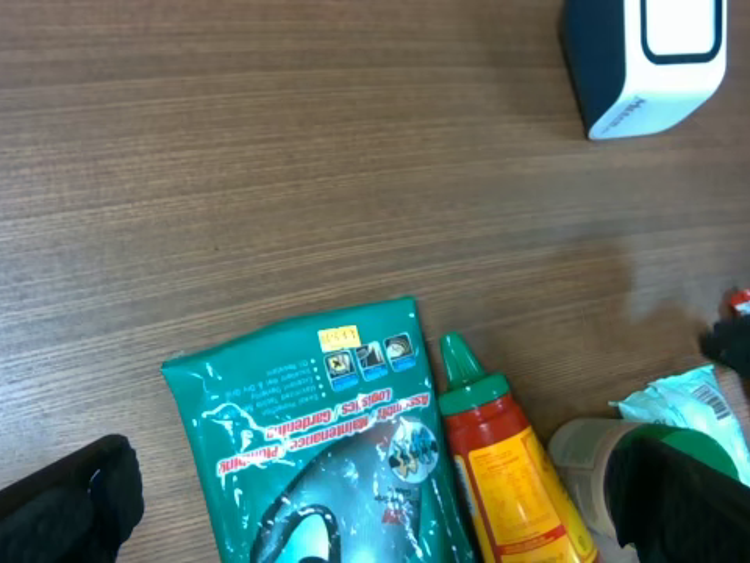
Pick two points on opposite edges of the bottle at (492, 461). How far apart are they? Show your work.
True size ≈ 4.7 cm
Edge pixels: (460, 479), (537, 438)
Apparent size = √((537 − 460)² + (479 − 438)²) = 87 px
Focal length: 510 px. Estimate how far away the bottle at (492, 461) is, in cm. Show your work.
Depth = focal length × true size ÷ apparent size = 510 × 4.7 ÷ 87 = 27.6 cm
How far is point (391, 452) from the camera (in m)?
0.271
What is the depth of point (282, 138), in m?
0.307
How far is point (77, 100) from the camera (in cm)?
27.7
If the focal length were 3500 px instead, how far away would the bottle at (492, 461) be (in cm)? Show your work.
Depth = focal length × true size ÷ apparent size = 3500 × 4.7 ÷ 87 = 189.1 cm
